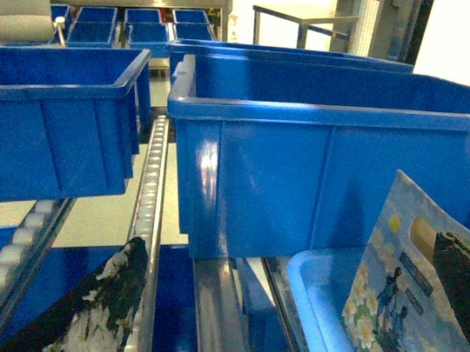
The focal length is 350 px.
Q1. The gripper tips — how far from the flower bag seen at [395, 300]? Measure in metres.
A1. 0.179 m

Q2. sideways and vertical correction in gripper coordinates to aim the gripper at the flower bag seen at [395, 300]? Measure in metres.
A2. right by 0.082 m, down by 0.134 m

